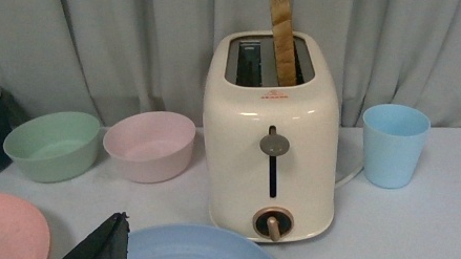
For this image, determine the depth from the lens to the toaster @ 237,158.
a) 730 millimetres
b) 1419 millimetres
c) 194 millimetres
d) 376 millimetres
d
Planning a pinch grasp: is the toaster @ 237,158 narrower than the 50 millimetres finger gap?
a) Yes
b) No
b
